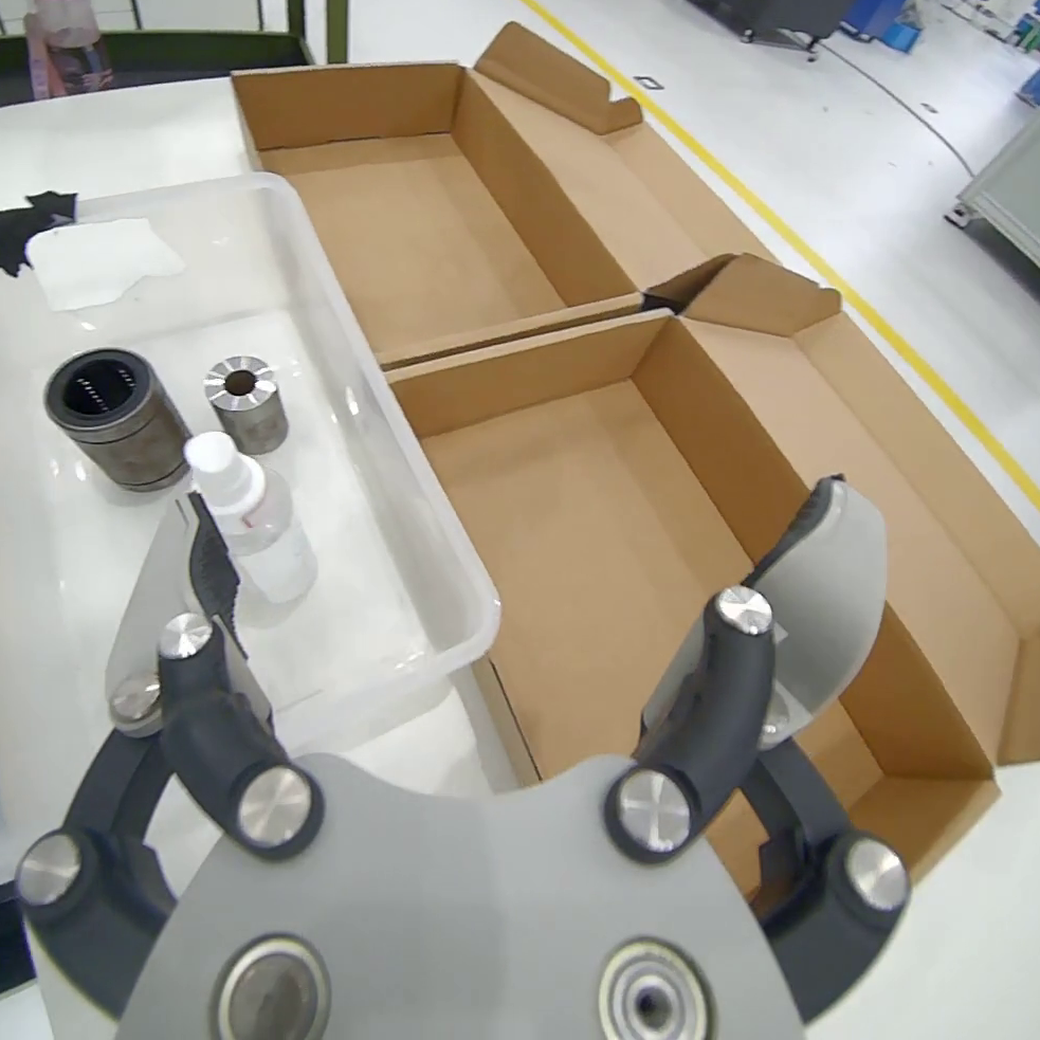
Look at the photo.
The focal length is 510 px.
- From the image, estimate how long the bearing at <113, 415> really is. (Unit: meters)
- It measures roughly 0.082 m.
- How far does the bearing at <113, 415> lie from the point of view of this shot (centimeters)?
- I'd estimate 24.3 cm.
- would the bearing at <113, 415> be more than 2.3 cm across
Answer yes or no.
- yes
